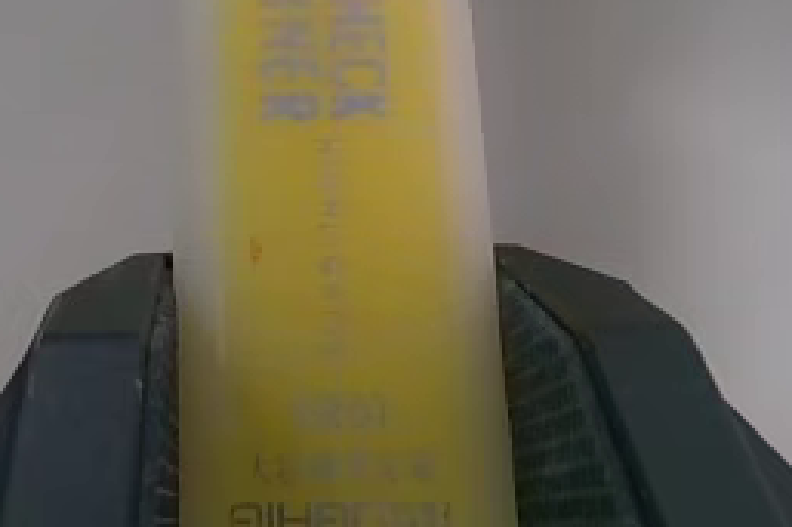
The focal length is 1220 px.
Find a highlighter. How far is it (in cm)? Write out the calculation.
Pixel: (331, 60)
Edges: (186, 85), (476, 82)
Apparent span = √((476 - 186)² + (85 - 82)²) = 290 px
Physical span ≈ 2.2 cm
Distance = focal length × physical span / apparent span = 1220 × 2.2 / 290 = 9.3 cm
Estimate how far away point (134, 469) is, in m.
0.066
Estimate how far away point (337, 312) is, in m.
0.086
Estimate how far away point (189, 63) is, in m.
0.094
